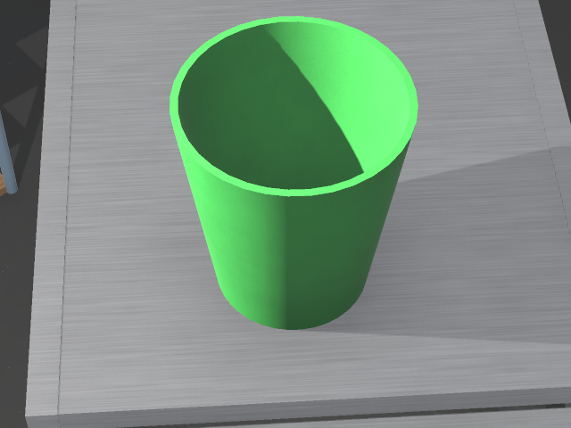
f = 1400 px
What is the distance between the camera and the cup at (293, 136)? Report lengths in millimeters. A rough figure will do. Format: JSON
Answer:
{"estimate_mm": 573}
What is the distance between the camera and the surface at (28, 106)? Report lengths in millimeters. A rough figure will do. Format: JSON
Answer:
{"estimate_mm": 2667}
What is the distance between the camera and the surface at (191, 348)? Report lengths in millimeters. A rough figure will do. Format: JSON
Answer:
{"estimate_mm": 560}
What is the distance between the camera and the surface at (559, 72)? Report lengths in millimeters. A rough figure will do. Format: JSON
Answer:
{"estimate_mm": 2727}
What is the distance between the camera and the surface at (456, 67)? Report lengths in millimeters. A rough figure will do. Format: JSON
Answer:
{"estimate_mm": 660}
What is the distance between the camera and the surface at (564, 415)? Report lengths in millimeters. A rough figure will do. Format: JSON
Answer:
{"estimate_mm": 557}
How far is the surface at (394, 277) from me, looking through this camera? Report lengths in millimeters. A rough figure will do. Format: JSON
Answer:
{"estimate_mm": 582}
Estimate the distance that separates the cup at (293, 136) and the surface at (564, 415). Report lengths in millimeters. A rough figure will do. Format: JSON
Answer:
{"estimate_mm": 156}
